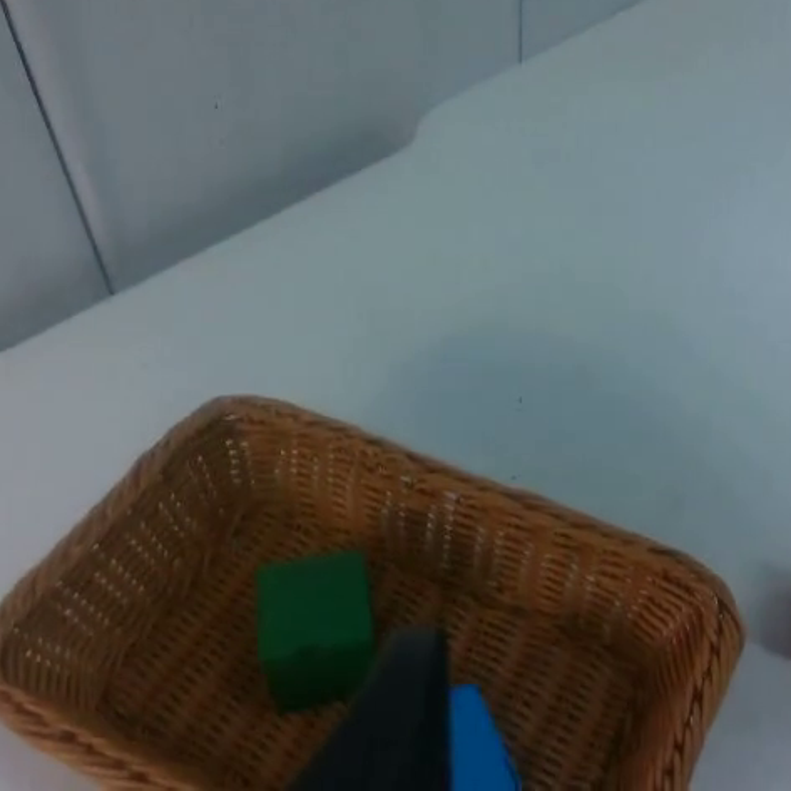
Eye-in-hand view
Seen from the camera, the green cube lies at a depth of 17 in.
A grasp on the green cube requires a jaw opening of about 2 in.
